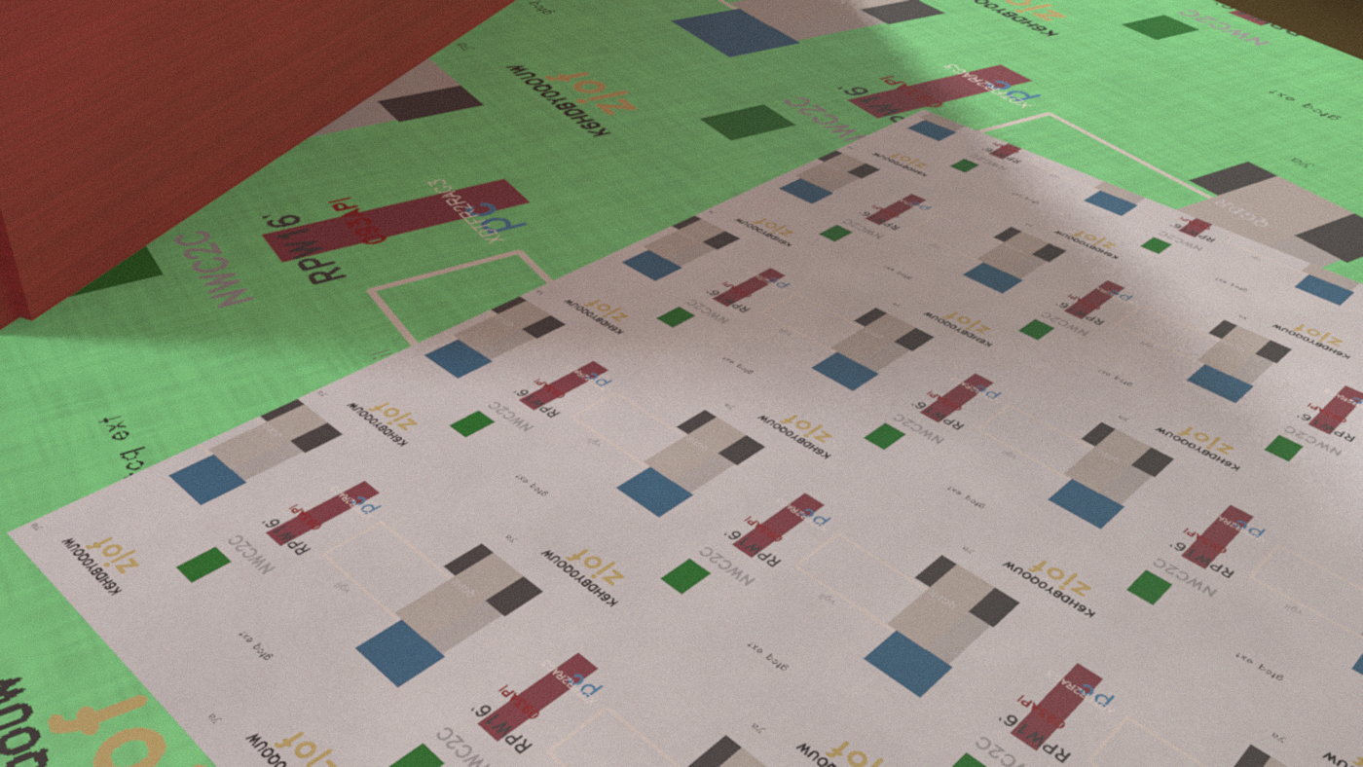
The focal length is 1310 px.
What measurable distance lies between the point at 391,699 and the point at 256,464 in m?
0.070

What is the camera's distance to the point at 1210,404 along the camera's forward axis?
11.83 inches

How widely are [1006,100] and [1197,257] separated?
105mm

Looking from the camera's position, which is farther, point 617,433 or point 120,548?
point 617,433

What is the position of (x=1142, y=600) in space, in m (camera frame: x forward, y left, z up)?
(0.247, -0.087, -0.041)

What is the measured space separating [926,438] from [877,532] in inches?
1.35

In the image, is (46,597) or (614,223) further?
(614,223)

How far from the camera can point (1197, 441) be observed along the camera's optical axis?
289mm

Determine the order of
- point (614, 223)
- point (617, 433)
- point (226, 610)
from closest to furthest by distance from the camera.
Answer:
point (226, 610) < point (617, 433) < point (614, 223)

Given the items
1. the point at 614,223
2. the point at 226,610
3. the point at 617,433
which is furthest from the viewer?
the point at 614,223

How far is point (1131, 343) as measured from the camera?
32.0cm

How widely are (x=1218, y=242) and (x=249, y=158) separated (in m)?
0.269

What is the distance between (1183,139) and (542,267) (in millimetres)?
219

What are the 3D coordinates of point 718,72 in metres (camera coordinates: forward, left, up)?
(0.441, -0.013, 0.105)

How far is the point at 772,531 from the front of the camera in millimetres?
257

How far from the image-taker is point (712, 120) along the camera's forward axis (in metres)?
0.410

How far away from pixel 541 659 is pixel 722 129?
22.1 cm

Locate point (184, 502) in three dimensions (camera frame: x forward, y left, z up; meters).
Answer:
(0.254, 0.096, -0.023)

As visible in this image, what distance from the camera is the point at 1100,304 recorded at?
33.4 centimetres

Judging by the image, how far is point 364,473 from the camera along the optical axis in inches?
10.40

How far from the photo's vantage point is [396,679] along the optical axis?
0.727 feet

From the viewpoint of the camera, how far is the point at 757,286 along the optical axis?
33.1 cm
